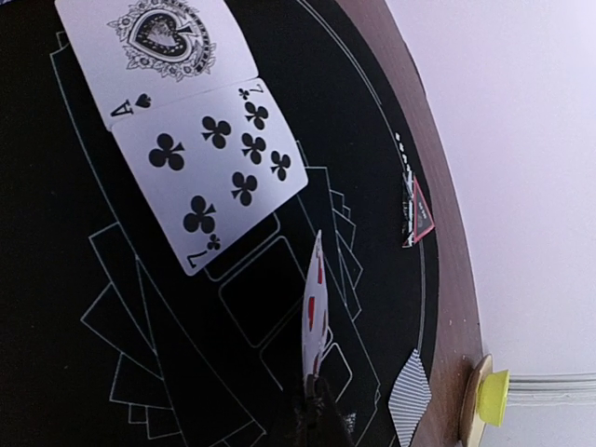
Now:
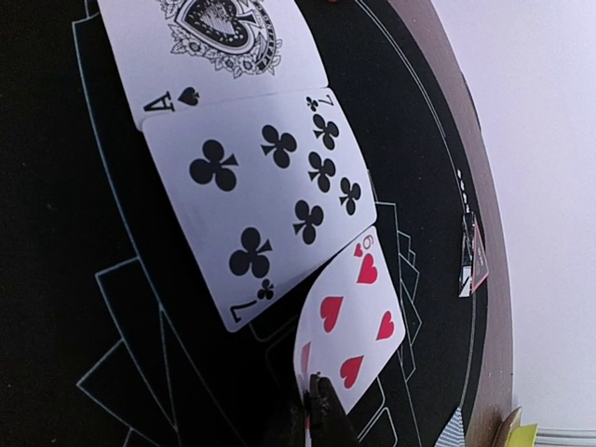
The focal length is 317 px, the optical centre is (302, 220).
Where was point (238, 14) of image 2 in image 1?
[178, 27]
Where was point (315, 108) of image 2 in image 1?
[246, 97]
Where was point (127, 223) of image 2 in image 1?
[108, 199]
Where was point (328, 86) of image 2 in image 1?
[258, 76]
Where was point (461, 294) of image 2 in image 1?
[404, 245]
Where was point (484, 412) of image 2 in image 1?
[450, 358]
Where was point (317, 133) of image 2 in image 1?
[248, 117]
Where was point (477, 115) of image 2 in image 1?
[421, 81]
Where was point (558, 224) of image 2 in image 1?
[507, 179]
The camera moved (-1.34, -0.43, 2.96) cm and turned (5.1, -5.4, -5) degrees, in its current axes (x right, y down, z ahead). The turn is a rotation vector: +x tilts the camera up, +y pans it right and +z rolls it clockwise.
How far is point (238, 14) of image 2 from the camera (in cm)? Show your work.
Match in image 1: (178, 27)
Lens distortion: too large to triangulate
Depth ≈ 9.4 cm
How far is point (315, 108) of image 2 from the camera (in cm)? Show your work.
Match in image 1: (246, 97)
Lens distortion: too large to triangulate
Depth ≈ 11.7 cm
